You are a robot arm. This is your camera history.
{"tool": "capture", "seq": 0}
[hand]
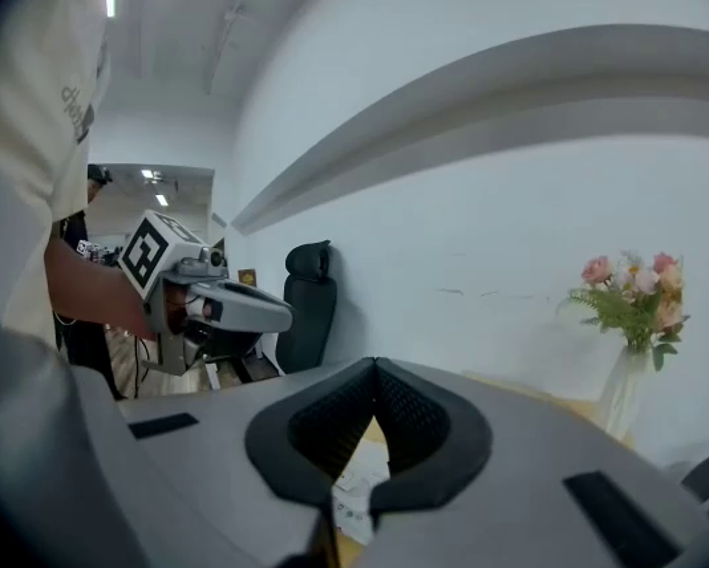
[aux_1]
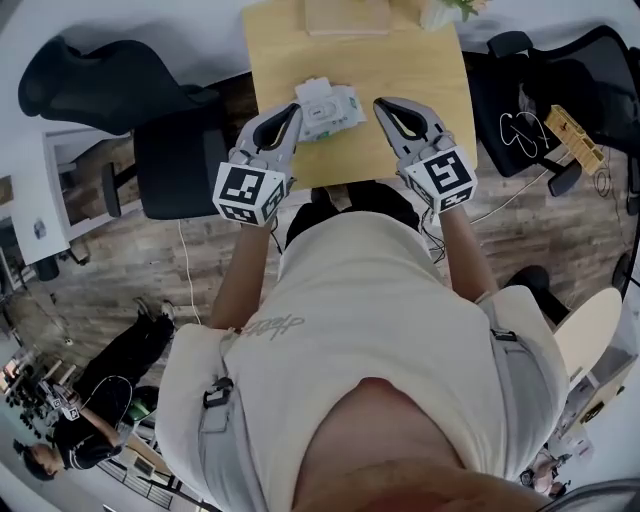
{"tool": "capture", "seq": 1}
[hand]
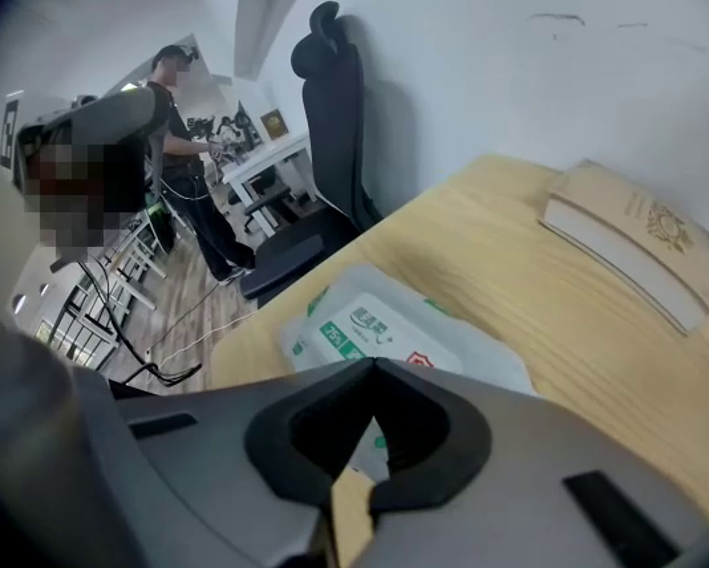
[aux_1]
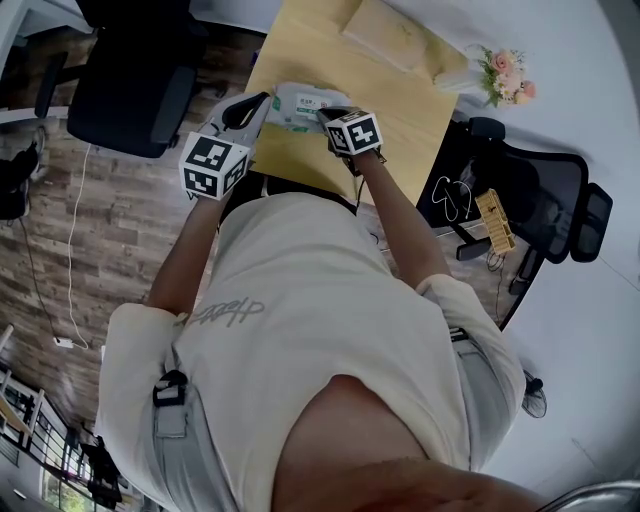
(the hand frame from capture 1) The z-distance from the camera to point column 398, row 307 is 15.5 centimeters.
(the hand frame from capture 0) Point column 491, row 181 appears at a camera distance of 37.2 centimeters.
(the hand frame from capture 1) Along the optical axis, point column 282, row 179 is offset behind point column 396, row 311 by 202.1 centimeters.
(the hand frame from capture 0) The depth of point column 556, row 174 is 25.9 centimeters.
